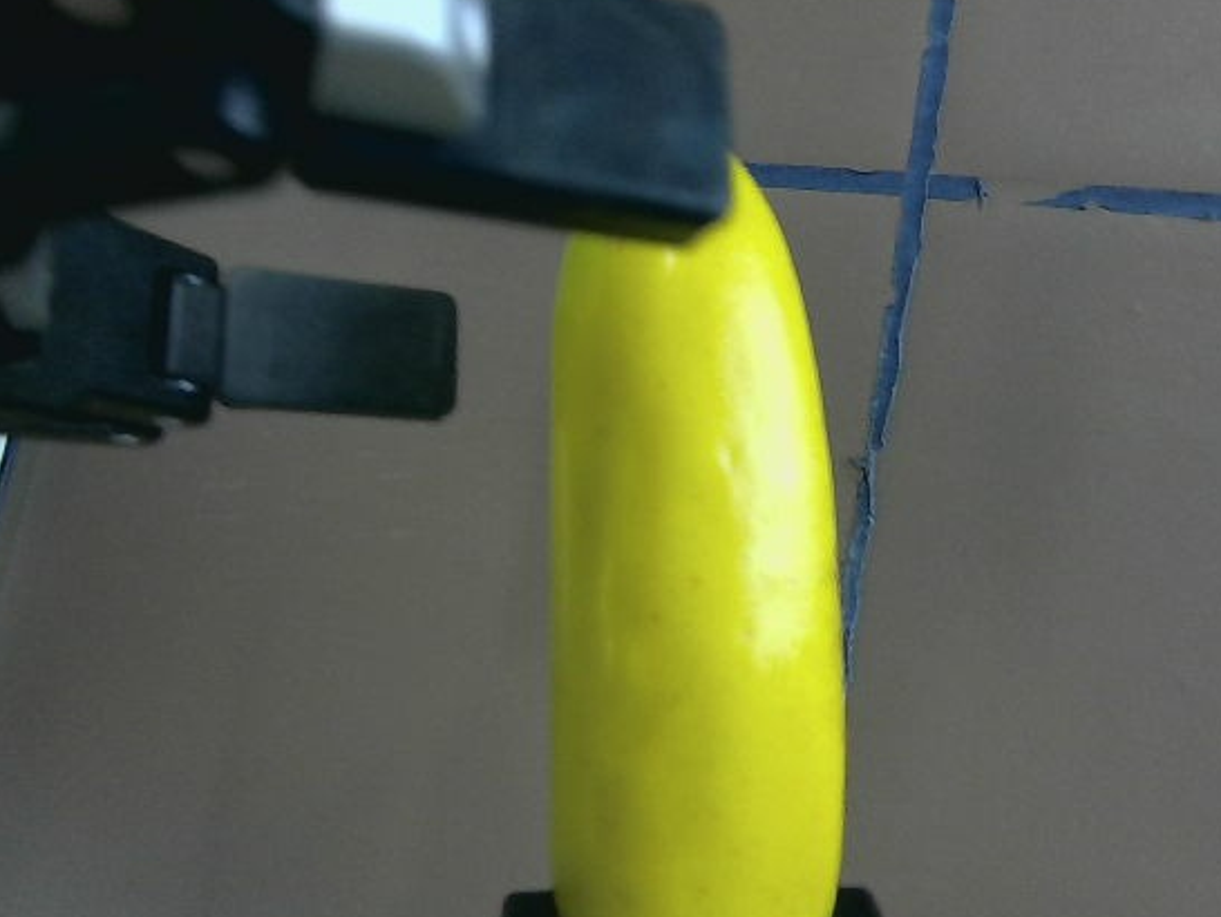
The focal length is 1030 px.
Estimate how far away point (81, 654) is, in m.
0.464
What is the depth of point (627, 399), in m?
0.129
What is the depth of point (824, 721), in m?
0.127
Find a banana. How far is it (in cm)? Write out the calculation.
Pixel: (696, 658)
Endpoints: (553, 545), (833, 545)
Size in the image = 833 - 553 = 280 px
Physical size ≈ 3.6 cm
Distance from the camera = focal length · physical size / size in the image = 1030 · 3.6 / 280 = 13.2 cm
